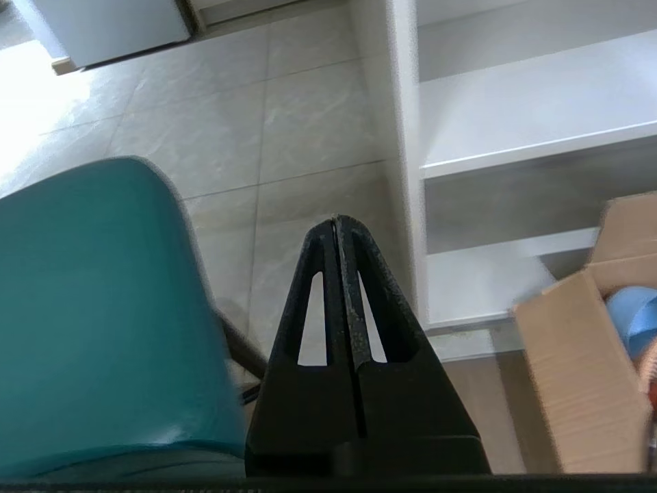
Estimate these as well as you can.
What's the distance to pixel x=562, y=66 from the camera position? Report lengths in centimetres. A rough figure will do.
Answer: Around 58 cm.
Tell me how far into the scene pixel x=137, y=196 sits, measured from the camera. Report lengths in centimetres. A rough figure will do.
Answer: Around 32 cm.
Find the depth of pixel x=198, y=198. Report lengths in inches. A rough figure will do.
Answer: Around 52 in.
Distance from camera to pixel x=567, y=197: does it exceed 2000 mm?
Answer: No.
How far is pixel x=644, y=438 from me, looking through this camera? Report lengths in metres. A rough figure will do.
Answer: Around 0.51 m.
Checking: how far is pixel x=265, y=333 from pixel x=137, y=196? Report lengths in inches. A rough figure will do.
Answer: Around 27 in.
